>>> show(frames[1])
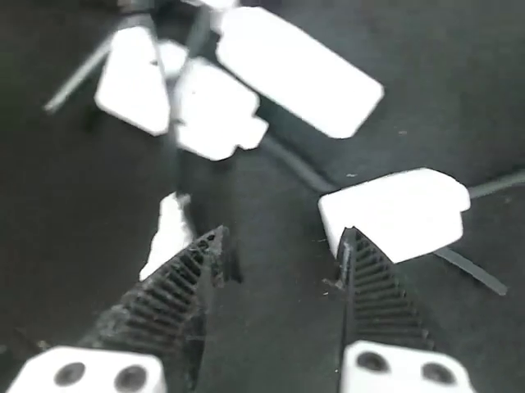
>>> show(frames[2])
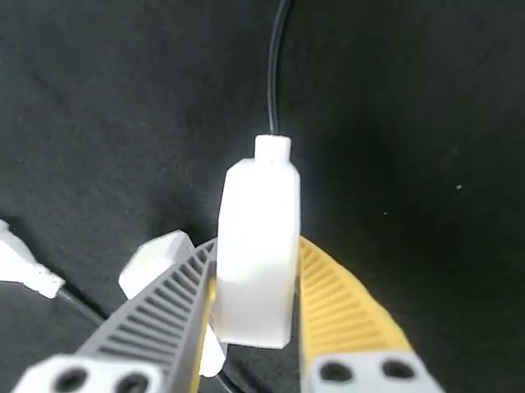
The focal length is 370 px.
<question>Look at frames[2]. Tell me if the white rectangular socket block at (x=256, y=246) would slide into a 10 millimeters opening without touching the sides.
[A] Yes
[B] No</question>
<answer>B</answer>
